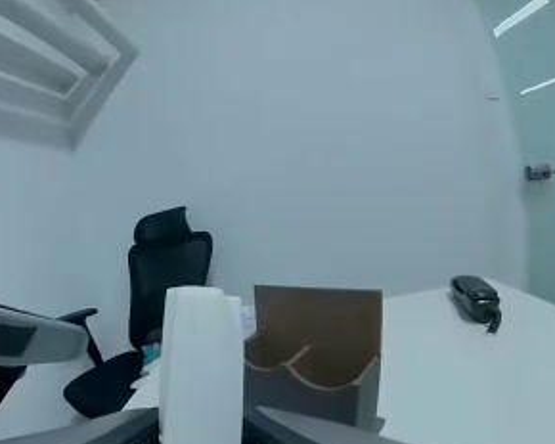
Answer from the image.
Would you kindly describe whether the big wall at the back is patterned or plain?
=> The back wall is plain, with no noticeable pattern.
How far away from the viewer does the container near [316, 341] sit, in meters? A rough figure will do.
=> 0.3 m
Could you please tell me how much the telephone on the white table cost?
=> Its price can't be told from the photo.
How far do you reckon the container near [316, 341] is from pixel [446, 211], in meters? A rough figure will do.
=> 1.3 m
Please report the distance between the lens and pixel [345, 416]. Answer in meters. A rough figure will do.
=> 0.2 m
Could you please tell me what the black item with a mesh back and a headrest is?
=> It is an office chair.
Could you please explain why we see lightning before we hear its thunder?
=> Light travels much faster through air than sound does, so the flash reaches us first.
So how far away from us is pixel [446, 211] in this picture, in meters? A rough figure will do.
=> 1.4 m
